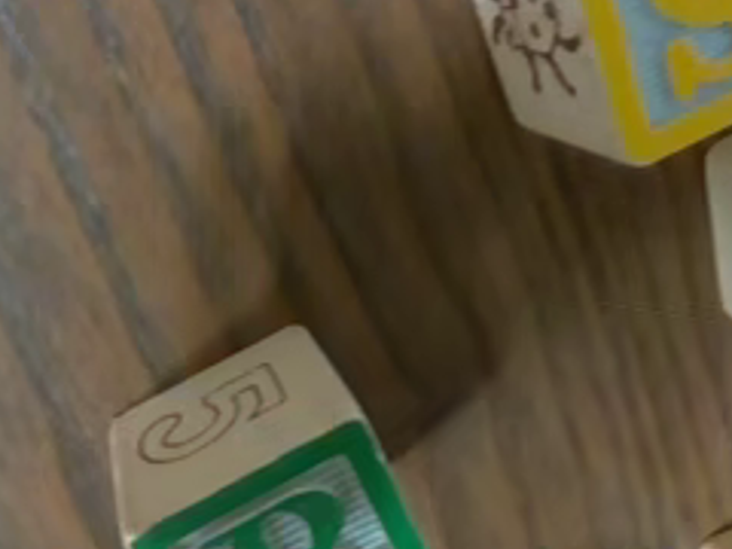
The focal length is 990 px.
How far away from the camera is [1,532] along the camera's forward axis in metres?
0.135

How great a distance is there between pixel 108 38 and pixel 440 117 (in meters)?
0.045

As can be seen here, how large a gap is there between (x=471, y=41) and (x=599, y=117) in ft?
0.089

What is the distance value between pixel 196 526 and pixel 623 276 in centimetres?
7.7

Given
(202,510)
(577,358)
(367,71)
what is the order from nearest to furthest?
(202,510) → (367,71) → (577,358)

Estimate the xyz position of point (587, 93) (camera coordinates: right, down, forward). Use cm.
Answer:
(2.5, -2.1, 11.4)

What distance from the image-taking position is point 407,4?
0.424ft

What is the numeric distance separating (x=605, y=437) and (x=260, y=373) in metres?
0.062

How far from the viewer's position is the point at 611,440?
0.160m

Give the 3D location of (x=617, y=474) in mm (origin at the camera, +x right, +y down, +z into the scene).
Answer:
(41, 33, 163)

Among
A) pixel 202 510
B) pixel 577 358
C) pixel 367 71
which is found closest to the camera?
pixel 202 510

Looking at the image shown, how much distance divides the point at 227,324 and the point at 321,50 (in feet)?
0.128

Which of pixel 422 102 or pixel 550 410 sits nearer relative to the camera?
pixel 422 102

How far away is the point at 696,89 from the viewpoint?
0.112 m

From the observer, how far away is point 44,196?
4.85 inches

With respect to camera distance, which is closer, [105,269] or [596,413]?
[105,269]

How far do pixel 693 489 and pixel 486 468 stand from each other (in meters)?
0.040

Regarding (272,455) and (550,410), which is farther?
(550,410)

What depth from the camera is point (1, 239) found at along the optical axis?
0.404ft

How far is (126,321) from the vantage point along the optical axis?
131 millimetres

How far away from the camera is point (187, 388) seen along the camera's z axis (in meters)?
0.134

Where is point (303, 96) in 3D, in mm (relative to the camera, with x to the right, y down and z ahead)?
(-8, -23, 129)

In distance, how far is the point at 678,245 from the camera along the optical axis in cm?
15.3
